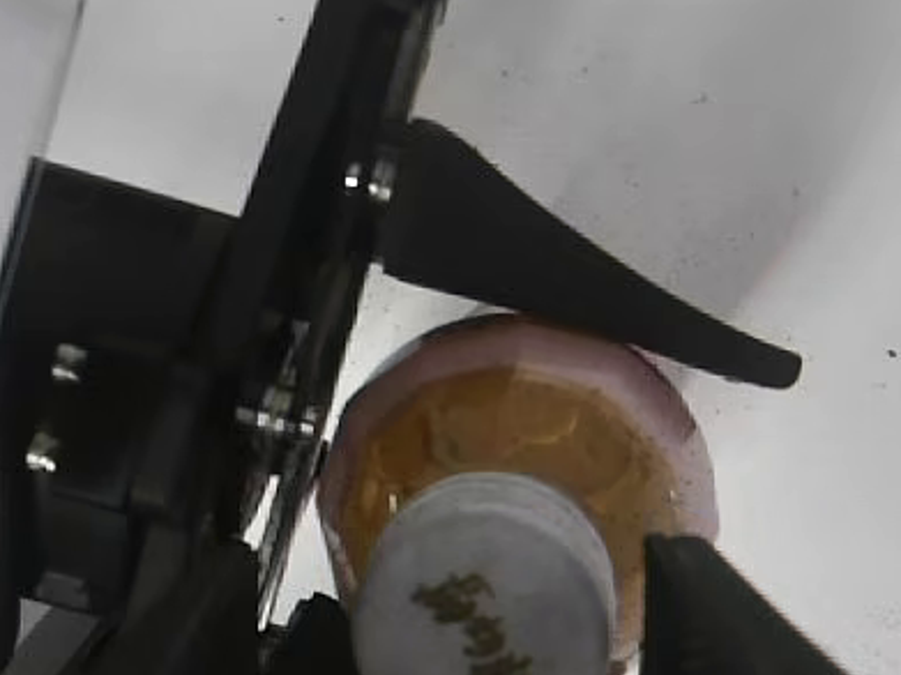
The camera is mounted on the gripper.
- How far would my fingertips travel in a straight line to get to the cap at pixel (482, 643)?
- 0.5cm
